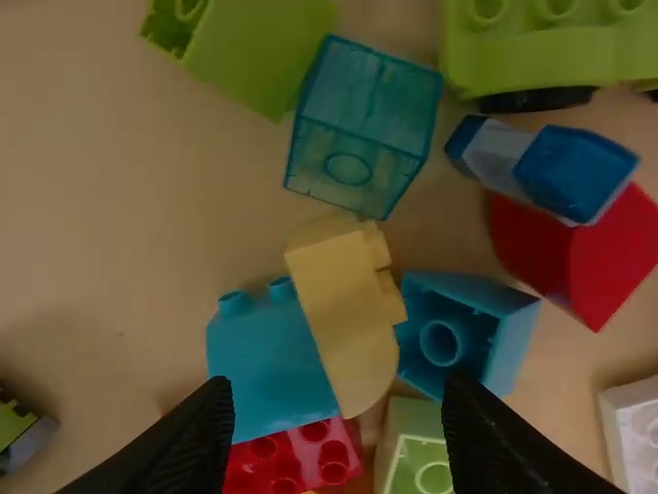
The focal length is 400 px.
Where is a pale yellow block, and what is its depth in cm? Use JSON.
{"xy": [346, 314], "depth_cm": 10.1}
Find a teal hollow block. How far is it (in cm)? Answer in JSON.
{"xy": [463, 329], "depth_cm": 11.4}
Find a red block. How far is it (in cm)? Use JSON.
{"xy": [289, 457], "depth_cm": 12.1}
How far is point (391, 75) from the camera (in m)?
0.10
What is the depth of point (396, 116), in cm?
9.9
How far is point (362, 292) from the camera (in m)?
0.10
